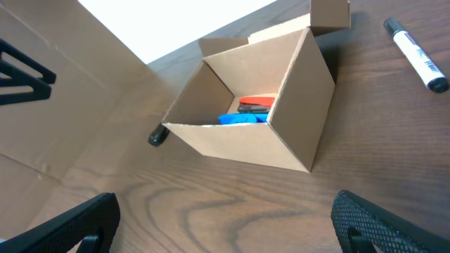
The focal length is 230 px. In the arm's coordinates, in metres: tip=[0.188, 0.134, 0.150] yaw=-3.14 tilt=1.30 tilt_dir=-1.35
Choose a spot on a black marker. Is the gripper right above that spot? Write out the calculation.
Black marker: pixel (432, 76)
Spot straight below the gripper: below the image
Offset right in the image ≈ 0.145 m
Offset up in the image ≈ 0.153 m
Image right, in the arm's axes = (cos(yaw), sin(yaw)) = (cos(-3.14), sin(-3.14)) = (-1.000, -0.002)
Image up, in the arm's axes = (-sin(yaw), cos(yaw)) = (0.002, -1.000)
Move = offset right · image right + offset up · image up = 0.145 · (-1.000, -0.002) + 0.153 · (0.002, -1.000) = (-0.145, -0.153) m
Target = tip + move = (0.188, 0.134) + (-0.145, -0.153) = (0.043, -0.019) m
Length of the move = √((-0.145)² + (-0.153)²) = 0.211 m
Lined up (within 0.02 m)? 0.211 ≥ 0.02, so no
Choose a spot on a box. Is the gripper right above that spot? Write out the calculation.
Box: pixel (269, 63)
Spot straight below the gripper: below the image
Offset right in the image ≈ 0.007 m
Offset up in the image ≈ 0.250 m
Image right, in the arm's axes = (cos(yaw), sin(yaw)) = (cos(-3.14), sin(-3.14)) = (-1.000, -0.002)
Image up, in the arm's axes = (-sin(yaw), cos(yaw)) = (0.002, -1.000)
Move = offset right · image right + offset up · image up = 0.007 · (-1.000, -0.002) + 0.250 · (0.002, -1.000) = (-0.007, -0.250) m
Target = tip + move = (0.188, 0.134) + (-0.007, -0.250) = (0.181, -0.116) m
Length of the move = √((-0.007)² + (-0.250)²) = 0.250 m
Lined up (within 0.02 m)? 0.250 ≥ 0.02, so no
